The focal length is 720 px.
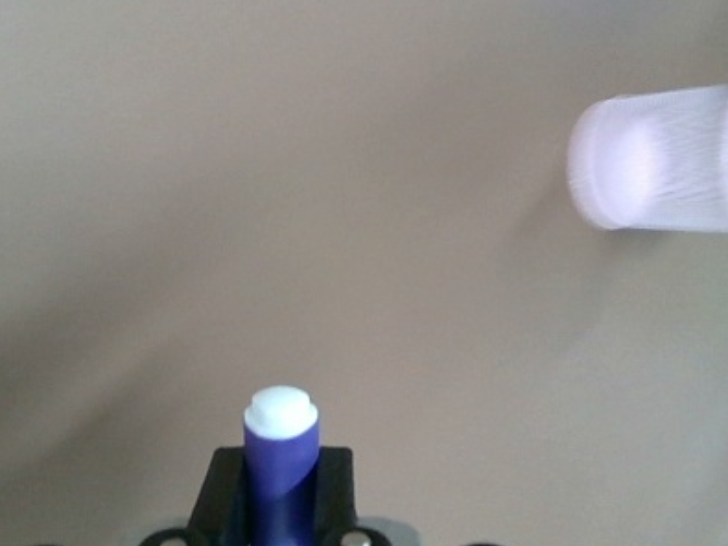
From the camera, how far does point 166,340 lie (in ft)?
0.940

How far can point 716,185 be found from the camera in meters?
0.363

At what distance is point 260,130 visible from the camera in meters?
0.303

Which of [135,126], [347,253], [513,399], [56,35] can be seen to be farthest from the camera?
[513,399]

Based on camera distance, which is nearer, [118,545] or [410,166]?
[118,545]

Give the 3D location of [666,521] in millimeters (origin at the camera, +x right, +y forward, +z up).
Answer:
(207, 514, -169)

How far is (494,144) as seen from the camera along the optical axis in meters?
0.388

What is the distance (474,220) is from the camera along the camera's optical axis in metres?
0.383

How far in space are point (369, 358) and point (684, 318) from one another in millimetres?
272

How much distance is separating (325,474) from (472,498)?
0.889 ft

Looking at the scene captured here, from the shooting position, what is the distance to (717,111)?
1.208ft

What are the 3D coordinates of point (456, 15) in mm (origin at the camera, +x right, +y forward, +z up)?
(48, 363, 133)

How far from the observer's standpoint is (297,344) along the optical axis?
324 mm

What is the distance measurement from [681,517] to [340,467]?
1.488ft

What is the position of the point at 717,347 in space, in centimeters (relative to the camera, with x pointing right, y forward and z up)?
(25.8, 53.9, -5.4)

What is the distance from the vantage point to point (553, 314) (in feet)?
1.404

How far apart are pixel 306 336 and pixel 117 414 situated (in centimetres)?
9.0

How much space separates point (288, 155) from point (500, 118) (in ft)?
0.445

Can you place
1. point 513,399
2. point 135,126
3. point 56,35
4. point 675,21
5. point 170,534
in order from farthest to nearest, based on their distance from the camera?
point 675,21 → point 513,399 → point 135,126 → point 56,35 → point 170,534

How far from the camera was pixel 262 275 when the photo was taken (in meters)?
0.310

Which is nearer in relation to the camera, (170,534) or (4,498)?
(170,534)

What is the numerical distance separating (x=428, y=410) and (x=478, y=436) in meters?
0.041

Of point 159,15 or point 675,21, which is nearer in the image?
point 159,15
